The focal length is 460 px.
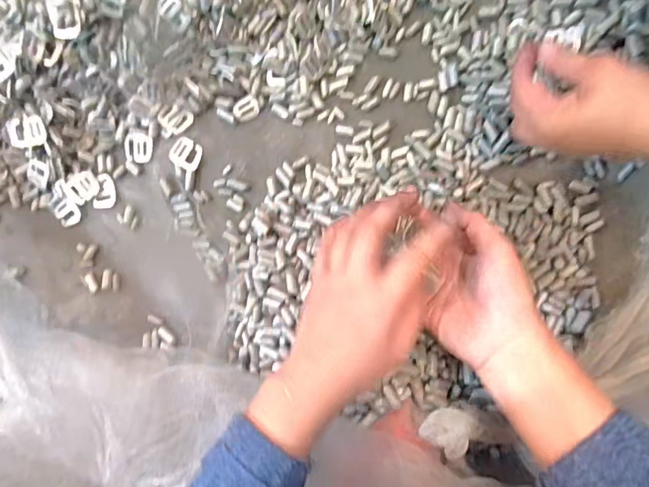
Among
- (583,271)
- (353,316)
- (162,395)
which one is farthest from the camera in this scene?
(583,271)

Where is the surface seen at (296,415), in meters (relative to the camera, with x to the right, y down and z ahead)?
(-0.018, 0.106, 0.286)

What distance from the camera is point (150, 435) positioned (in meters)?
0.401

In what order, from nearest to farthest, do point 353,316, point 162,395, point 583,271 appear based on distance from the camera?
point 353,316
point 162,395
point 583,271

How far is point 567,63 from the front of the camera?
1.087ft

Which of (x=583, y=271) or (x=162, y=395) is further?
(x=583, y=271)

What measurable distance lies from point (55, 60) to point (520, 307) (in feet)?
1.472

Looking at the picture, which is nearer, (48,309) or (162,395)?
(162,395)

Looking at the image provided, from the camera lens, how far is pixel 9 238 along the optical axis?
48.0cm

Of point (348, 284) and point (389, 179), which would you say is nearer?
point (348, 284)

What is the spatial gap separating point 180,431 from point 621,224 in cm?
44.8

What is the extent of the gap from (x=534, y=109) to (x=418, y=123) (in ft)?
0.433

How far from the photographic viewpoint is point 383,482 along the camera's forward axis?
0.367 meters

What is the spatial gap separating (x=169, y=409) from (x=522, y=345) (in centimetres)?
29.1

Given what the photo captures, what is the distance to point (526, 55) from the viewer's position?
0.356 m

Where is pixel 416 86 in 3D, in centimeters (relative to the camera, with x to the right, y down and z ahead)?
(9.0, -15.5, 45.0)

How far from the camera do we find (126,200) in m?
0.473

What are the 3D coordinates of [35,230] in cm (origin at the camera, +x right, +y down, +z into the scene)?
(-31.3, -1.4, 48.3)

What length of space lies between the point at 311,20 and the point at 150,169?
220mm

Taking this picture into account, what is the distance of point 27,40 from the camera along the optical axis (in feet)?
1.307

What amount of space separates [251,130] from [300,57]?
8.7 cm

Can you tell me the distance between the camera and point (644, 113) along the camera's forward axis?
0.998 feet

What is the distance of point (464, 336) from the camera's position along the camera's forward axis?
0.319 m
